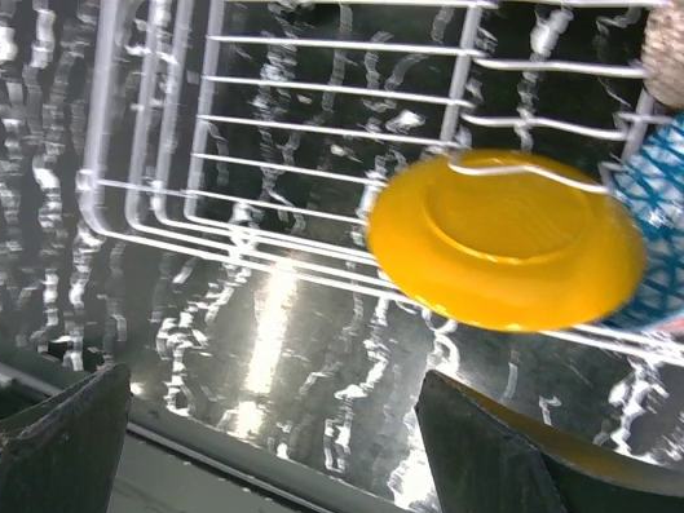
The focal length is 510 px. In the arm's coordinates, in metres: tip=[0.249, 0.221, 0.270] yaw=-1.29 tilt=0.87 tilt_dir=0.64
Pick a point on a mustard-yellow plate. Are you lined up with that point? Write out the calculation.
Mustard-yellow plate: at (510, 252)
Spot straight below the gripper: (401, 317)
Gap right in the picture: about 0.070 m
Gap up in the picture: about 0.043 m
Picture right, in the arm's axes = (cos(yaw), sin(yaw)) = (cos(-1.29), sin(-1.29)) = (0.277, -0.961)
Picture up, in the arm's axes = (-sin(yaw), cos(yaw)) = (0.961, 0.277)
Move = gap right * picture right + gap up * picture up = 0.070 * (0.277, -0.961) + 0.043 * (0.961, 0.277) = (0.061, -0.055) m
New position = tip + move = (0.249, 0.221) + (0.061, -0.055) = (0.310, 0.166) m
Length of the move = sqrt(0.061^2 + (-0.055)^2) = 0.082 m
Lined up (within 0.02 m)? 0.082 >= 0.02, so no
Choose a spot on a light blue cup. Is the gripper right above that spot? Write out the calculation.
Light blue cup: at (648, 184)
Spot straight below the gripper: (401, 317)
Gap right in the picture: about 0.144 m
Gap up in the picture: about 0.083 m
Picture right, in the arm's axes = (cos(yaw), sin(yaw)) = (cos(-1.29), sin(-1.29)) = (0.277, -0.961)
Picture up, in the arm's axes = (-sin(yaw), cos(yaw)) = (0.961, 0.277)
Move = gap right * picture right + gap up * picture up = 0.144 * (0.277, -0.961) + 0.083 * (0.961, 0.277) = (0.120, -0.115) m
New position = tip + move = (0.249, 0.221) + (0.120, -0.115) = (0.369, 0.106) m
Length of the move = sqrt(0.120^2 + (-0.115)^2) = 0.166 m
Lined up (within 0.02 m)? 0.166 >= 0.02, so no
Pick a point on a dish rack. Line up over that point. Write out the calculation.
Dish rack: at (164, 194)
Spot straight below the gripper: (401, 317)
Gap right in the picture: about -0.204 m
Gap up in the picture: about 0.106 m
Picture right, in the arm's axes = (cos(yaw), sin(yaw)) = (cos(-1.29), sin(-1.29)) = (0.277, -0.961)
Picture up, in the arm's axes = (-sin(yaw), cos(yaw)) = (0.961, 0.277)
Move = gap right * picture right + gap up * picture up = -0.204 * (0.277, -0.961) + 0.106 * (0.961, 0.277) = (0.045, 0.225) m
New position = tip + move = (0.249, 0.221) + (0.045, 0.225) = (0.294, 0.446) m
Length of the move = sqrt(0.045^2 + 0.225^2) = 0.229 m
Lined up to begin with (within 0.02 m)? 0.229 >= 0.02, so no
